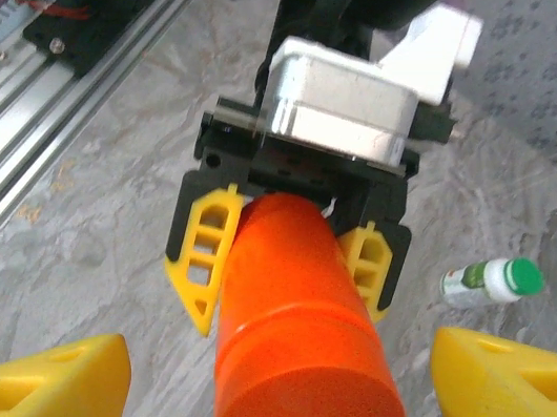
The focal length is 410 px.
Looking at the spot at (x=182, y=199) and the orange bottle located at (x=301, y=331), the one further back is the spot at (x=182, y=199).
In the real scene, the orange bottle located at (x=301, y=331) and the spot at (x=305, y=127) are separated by 2.2 inches, point to point.
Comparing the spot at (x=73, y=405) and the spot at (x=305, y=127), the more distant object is the spot at (x=305, y=127).
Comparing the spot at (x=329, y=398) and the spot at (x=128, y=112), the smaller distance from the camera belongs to the spot at (x=329, y=398).
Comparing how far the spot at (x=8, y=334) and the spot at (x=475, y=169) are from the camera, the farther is the spot at (x=475, y=169).
